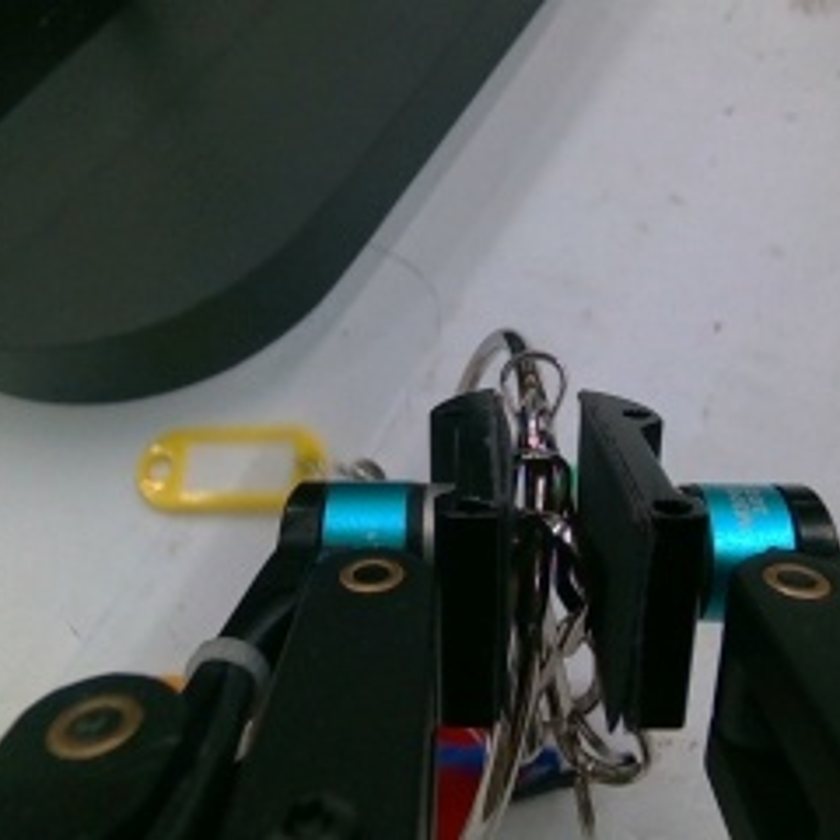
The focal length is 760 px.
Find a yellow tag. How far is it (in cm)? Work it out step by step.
Location: (162, 470)
Edge pixels: (138, 469), (323, 469)
Span in pixels = 323 - 138 = 185 px
Actual span ≈ 4.7 cm
Distance from the camera = focal length × actual span / span in pixels = 760 × 4.7 / 185 = 19.3 cm
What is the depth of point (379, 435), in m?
0.196
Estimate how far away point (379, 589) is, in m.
0.068
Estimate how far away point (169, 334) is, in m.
0.183
